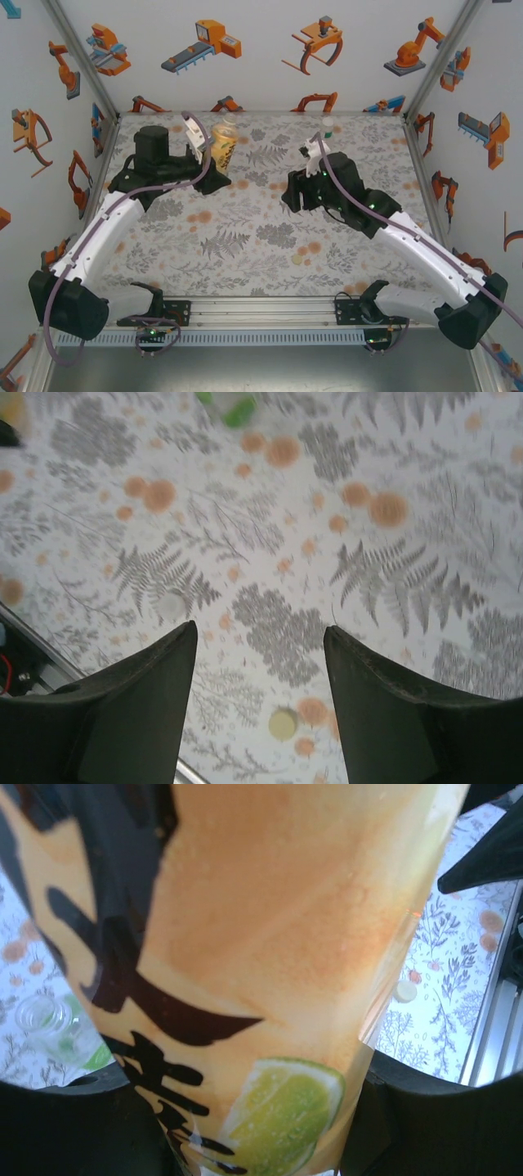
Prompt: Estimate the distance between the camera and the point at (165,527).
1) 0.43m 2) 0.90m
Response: 1

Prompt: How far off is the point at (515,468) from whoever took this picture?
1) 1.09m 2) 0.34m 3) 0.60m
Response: 2

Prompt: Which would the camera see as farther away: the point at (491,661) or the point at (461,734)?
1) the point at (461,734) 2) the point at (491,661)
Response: 2

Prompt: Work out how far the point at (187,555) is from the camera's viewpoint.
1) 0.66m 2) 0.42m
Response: 2

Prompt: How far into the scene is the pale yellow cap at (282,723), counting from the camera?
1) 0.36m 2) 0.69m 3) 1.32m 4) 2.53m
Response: 1

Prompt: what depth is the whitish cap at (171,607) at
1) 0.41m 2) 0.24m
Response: 1

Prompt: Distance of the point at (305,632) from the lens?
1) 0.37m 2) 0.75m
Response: 1

